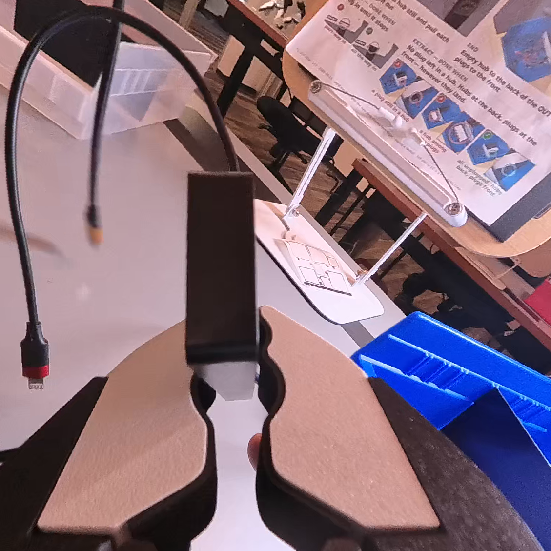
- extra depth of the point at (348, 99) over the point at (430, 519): 38.8 centimetres
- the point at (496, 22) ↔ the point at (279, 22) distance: 229.2 centimetres
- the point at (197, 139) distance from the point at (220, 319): 62.4 centimetres
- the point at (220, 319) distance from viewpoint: 5.9 centimetres
